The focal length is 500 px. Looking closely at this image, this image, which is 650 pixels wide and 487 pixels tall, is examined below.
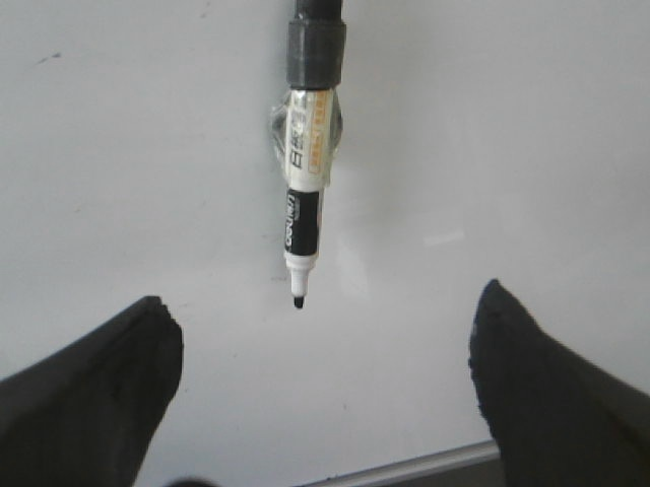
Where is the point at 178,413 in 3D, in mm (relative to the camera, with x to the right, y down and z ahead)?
(-81, 105, 275)

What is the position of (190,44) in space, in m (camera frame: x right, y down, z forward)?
(-0.051, -0.067, 0.189)

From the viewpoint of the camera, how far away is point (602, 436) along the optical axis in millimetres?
70

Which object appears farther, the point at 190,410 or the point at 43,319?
the point at 190,410

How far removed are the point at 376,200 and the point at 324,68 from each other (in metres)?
0.07

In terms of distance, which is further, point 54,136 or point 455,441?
point 455,441

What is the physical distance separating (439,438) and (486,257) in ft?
0.43

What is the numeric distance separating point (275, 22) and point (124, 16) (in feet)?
0.18

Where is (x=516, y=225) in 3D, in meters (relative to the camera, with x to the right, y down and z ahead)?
(0.095, 0.002, 0.249)

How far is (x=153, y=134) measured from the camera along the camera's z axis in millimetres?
202

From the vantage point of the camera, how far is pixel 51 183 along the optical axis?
205mm

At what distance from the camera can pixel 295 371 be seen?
0.27 m

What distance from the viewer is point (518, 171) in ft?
0.77

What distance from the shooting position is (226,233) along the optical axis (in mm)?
228

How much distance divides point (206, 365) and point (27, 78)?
157mm

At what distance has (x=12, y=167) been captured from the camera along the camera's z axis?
0.656 ft

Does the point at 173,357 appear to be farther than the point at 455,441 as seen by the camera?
No

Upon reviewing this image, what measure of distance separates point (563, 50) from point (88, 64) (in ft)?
0.62

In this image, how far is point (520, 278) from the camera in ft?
0.87

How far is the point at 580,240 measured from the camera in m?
0.26

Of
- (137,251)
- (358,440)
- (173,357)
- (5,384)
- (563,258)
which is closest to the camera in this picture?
(5,384)

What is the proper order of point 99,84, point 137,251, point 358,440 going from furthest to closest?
point 358,440 → point 137,251 → point 99,84

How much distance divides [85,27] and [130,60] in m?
0.02
